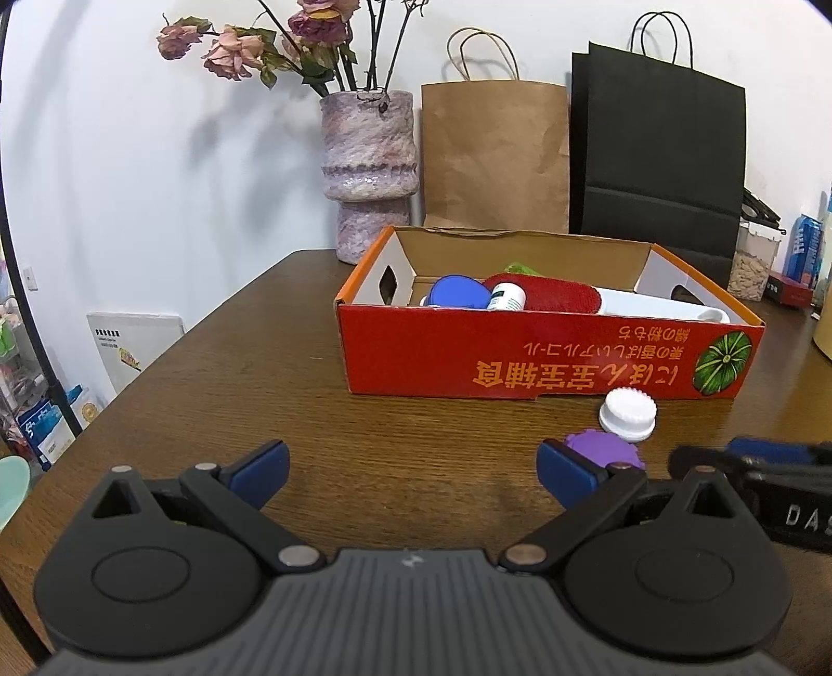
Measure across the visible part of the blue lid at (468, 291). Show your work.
True size ≈ 5.1 cm
Edges: (430, 290), (490, 293)
Apparent size = √((490 - 430)² + (293 - 290)²) = 60 px
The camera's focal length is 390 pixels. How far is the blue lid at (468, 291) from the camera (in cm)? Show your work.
Distance from the camera = focal length · true size / apparent size = 390 · 5.1 / 60 = 33.1 cm
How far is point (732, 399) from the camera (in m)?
0.24
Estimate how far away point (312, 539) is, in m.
0.17
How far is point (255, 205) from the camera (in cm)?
61.9
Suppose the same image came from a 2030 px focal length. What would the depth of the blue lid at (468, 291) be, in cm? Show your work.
Distance from the camera = focal length · true size / apparent size = 2030 · 5.1 / 60 = 172.6 cm
